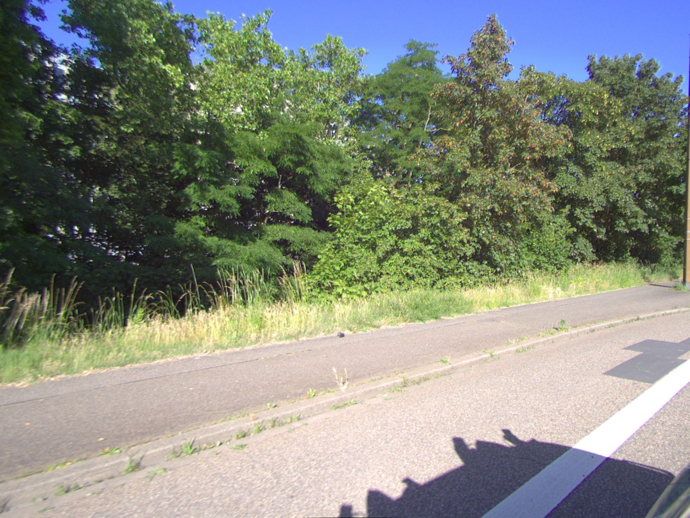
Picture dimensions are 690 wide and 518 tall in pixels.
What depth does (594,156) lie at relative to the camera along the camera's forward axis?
74.8ft

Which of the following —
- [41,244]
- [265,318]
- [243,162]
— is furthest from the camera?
[243,162]

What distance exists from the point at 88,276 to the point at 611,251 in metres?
27.4

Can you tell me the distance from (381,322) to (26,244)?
10242mm

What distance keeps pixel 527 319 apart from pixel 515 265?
7520 mm

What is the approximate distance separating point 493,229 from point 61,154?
15.4 m

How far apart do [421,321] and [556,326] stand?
268 centimetres

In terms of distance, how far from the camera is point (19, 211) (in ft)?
42.1

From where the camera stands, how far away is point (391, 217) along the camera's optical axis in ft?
41.7

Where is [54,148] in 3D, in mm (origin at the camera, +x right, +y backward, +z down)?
(-12511, -18715, -4580)

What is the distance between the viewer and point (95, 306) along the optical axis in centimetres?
1312

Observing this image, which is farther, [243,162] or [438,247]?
[243,162]

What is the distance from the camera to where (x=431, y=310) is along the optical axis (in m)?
9.77

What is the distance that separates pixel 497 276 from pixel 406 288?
583cm

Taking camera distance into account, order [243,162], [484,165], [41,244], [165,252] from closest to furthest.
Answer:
1. [41,244]
2. [484,165]
3. [165,252]
4. [243,162]

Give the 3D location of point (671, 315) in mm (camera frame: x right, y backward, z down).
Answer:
(8705, -11201, 1456)

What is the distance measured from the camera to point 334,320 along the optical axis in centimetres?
837

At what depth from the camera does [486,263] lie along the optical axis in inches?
609

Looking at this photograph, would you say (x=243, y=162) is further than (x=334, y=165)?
No

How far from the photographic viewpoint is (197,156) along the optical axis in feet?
53.2

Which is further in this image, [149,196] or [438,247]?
[149,196]

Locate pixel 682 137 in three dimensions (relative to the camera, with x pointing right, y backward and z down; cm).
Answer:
(1885, -2336, -650)

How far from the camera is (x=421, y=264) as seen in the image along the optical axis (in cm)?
1280
